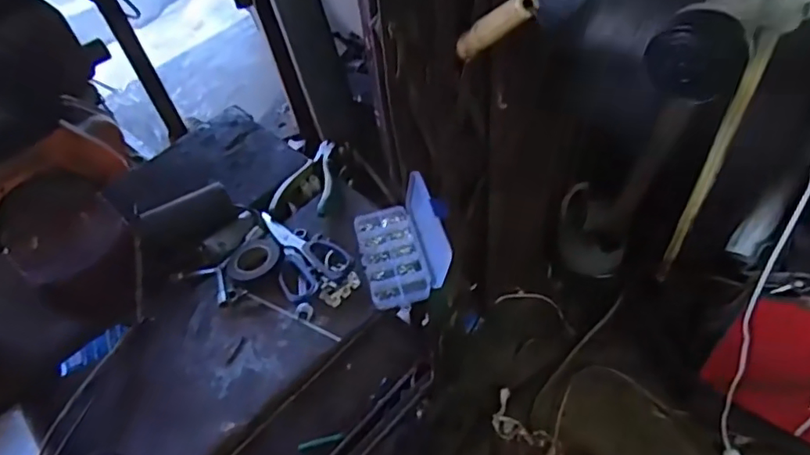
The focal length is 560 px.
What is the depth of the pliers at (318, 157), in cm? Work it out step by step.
Edge pixels: (335, 143), (270, 213)
Physical size parallel to the image plane: about 12.8 cm
Size in the image = sqrt((335 - 270)^2 + (213 - 143)^2) = 96 px
Distance = focal length * physical size / size in the image = 560 * 12.8 / 96 = 74.7 cm
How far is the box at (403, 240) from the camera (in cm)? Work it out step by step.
Edge pixels: (415, 171), (378, 309)
Physical size parallel to the image plane: about 16.2 cm
Size in the image = sqrt((415 - 378)^2 + (309 - 171)^2) = 143 px
Distance = focal length * physical size / size in the image = 560 * 16.2 / 143 = 63.4 cm
